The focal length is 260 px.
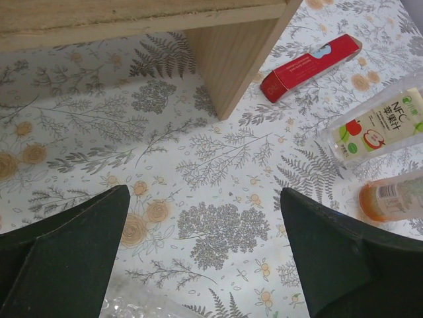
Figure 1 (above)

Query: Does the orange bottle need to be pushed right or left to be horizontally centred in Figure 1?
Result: Left.
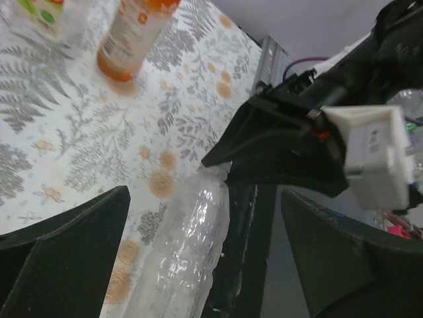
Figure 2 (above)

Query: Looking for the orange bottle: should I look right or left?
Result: Left.
